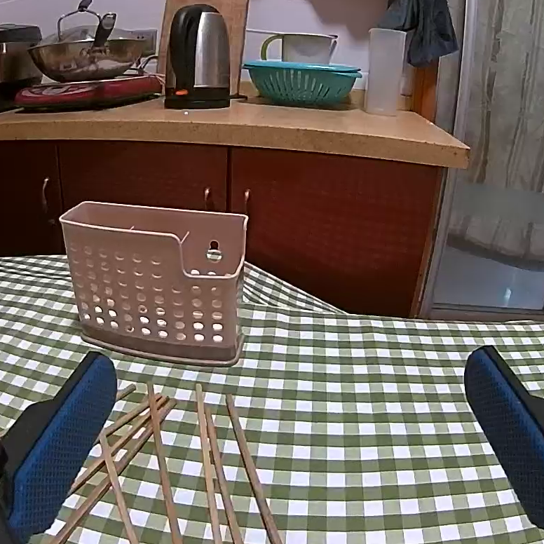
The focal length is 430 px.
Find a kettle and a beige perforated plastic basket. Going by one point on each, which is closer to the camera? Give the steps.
Kettle: pixel (196, 82), depth ≈ 84.7 cm
Beige perforated plastic basket: pixel (157, 275), depth ≈ 38.8 cm
Depths: 38.8 < 84.7
Closer to the camera: beige perforated plastic basket
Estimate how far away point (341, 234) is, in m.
0.77
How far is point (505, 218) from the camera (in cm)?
155.5
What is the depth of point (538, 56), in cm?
131.4
